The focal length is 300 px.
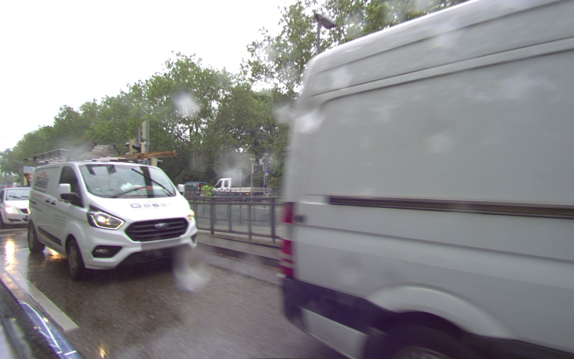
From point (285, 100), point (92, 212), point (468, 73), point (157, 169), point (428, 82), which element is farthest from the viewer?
point (157, 169)

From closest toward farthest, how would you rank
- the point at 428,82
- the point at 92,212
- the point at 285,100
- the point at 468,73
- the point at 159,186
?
1. the point at 468,73
2. the point at 428,82
3. the point at 285,100
4. the point at 92,212
5. the point at 159,186

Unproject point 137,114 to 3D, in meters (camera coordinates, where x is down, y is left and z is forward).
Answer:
(-9.06, 21.25, 43.61)

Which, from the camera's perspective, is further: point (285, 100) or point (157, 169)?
point (157, 169)

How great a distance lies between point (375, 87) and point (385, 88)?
66 millimetres

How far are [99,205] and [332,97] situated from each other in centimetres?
403

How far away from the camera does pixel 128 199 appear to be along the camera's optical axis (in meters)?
4.82

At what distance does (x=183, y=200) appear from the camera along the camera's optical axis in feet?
18.3

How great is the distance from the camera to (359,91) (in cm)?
205

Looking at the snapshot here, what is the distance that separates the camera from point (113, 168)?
20.4ft

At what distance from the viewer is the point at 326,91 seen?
2163 mm

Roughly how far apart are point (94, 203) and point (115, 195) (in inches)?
12.3

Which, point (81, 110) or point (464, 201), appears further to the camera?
point (81, 110)

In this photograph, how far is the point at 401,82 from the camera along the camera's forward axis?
1870 millimetres

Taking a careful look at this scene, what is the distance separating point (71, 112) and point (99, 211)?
251ft

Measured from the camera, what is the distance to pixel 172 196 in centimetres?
556

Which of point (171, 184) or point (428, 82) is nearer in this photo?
point (428, 82)

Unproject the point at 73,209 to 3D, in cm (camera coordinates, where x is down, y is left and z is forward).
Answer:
(48, 331, 474)

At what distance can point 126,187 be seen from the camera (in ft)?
17.6

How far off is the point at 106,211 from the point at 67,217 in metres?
0.96

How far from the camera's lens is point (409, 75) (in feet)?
6.04

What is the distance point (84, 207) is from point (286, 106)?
3911 mm

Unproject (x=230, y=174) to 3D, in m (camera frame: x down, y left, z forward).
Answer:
(-0.60, 7.76, 44.82)
